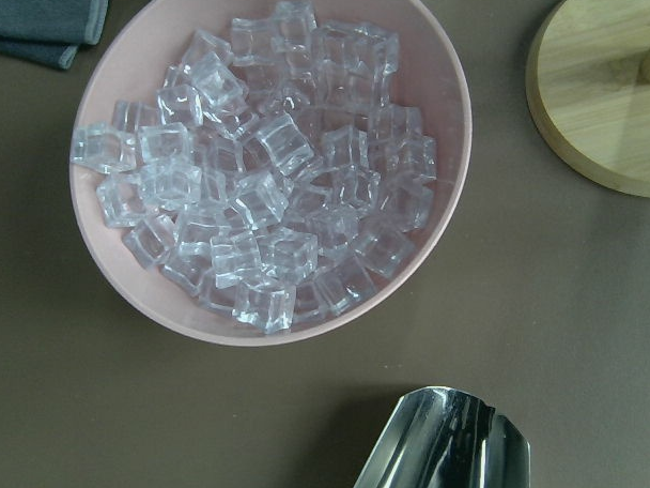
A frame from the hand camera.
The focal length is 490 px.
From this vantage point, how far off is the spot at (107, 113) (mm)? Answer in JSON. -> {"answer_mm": 274}
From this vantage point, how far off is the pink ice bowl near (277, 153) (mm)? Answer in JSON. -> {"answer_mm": 282}
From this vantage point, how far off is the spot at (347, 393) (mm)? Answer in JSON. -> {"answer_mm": 302}
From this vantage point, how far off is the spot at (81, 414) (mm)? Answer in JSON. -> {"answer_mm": 332}
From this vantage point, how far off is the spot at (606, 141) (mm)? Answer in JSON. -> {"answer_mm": 293}
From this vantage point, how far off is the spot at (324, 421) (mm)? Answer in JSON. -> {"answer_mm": 302}
